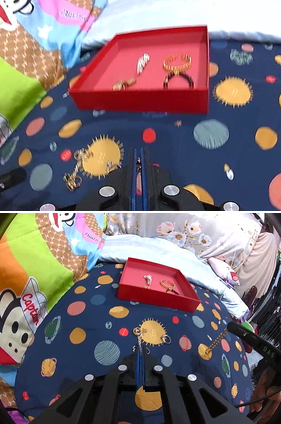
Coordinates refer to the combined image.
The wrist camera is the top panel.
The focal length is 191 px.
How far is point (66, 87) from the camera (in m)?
0.448
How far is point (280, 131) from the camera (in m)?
0.216
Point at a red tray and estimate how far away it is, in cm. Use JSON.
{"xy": [137, 99], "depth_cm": 29.5}
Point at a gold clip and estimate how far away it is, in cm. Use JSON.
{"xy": [123, 84], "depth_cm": 37.2}
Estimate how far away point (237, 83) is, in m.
0.305
